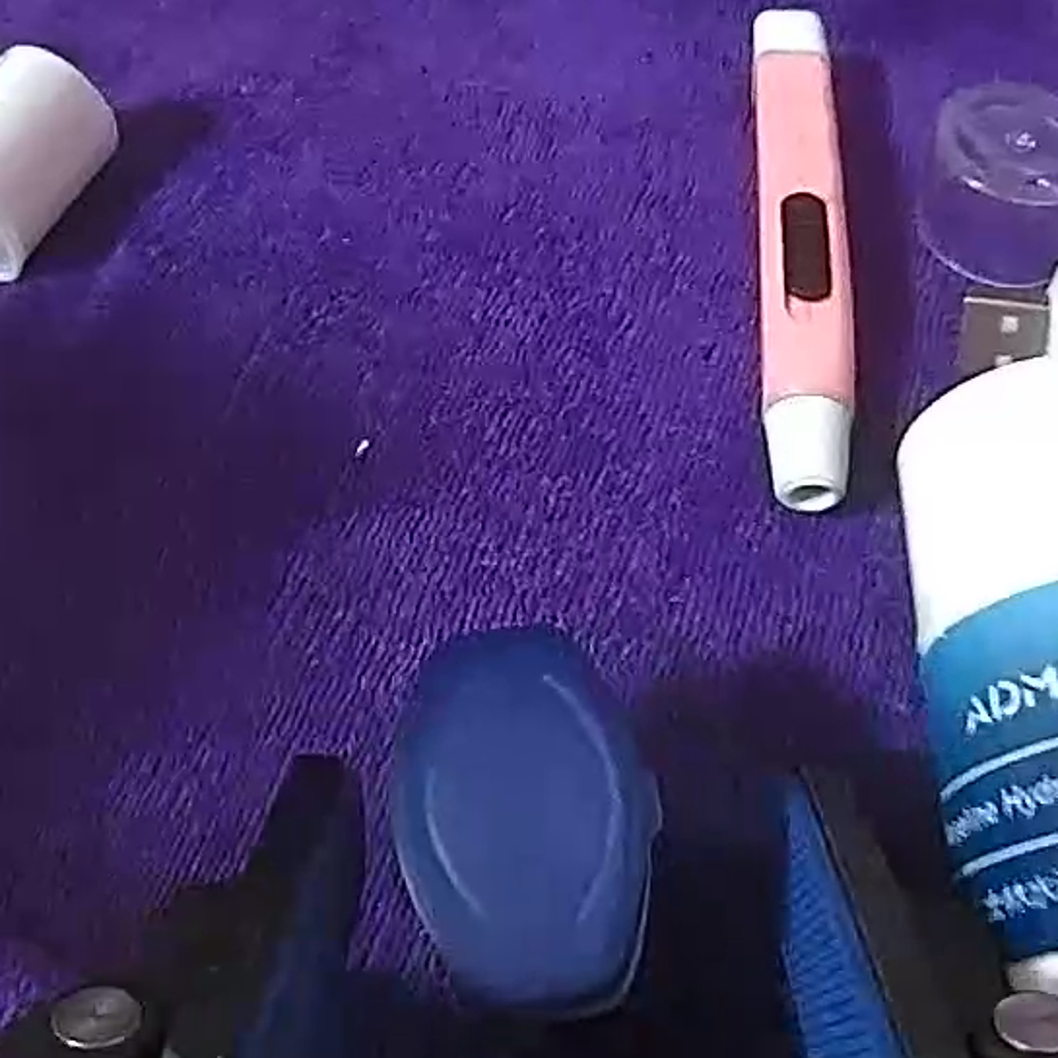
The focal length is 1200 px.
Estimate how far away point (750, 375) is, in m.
0.163
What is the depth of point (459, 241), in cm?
18.2
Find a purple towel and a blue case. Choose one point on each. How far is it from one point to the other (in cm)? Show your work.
Purple towel: pixel (354, 39), depth ≈ 21.0 cm
Blue case: pixel (525, 822), depth ≈ 10.1 cm
Gap in the image plane ≈ 11.9 cm
Depth gap = 21.0 − 10.1 = 10.9 cm
Total distance = √(gap in the image plane² + depth gap²) = √(11.9² + 10.9²) = 16.1 cm
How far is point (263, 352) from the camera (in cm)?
17.5
